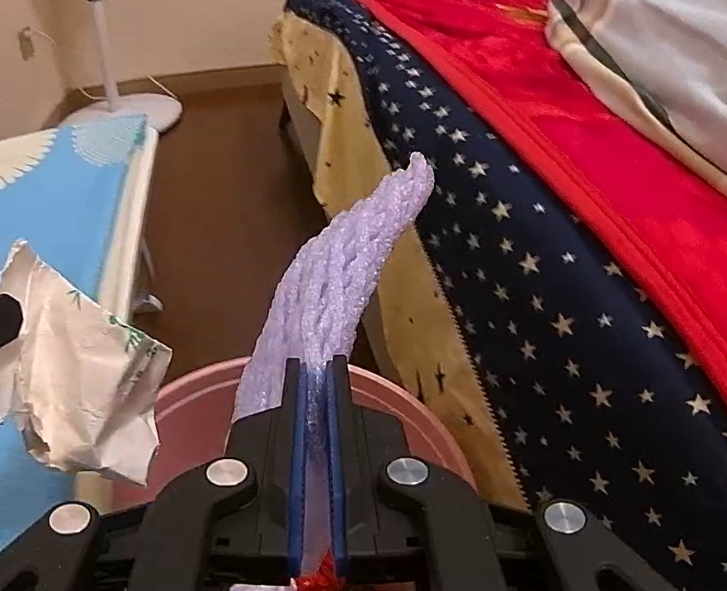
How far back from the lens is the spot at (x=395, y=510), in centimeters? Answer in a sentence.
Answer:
The spot at (x=395, y=510) lies at roughly 7.7 cm from the camera.
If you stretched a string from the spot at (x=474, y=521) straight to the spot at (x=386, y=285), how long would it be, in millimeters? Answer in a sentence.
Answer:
A straight line from the spot at (x=474, y=521) to the spot at (x=386, y=285) would be 409 mm long.
